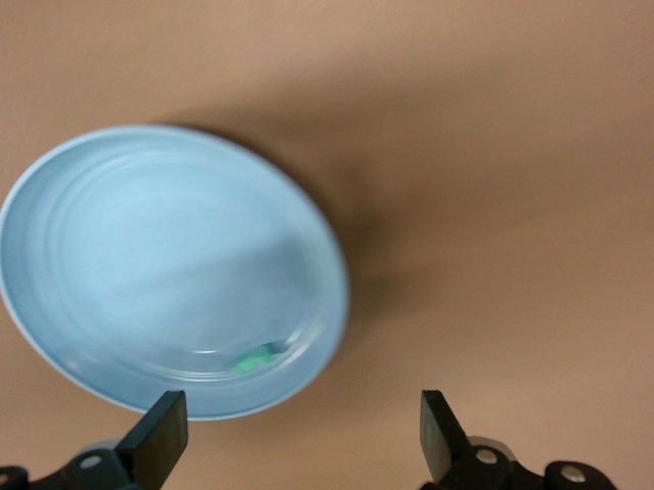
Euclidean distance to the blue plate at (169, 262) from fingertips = 5.1 inches
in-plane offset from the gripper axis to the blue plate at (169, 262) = 3.5 inches to the left, 1.9 inches up
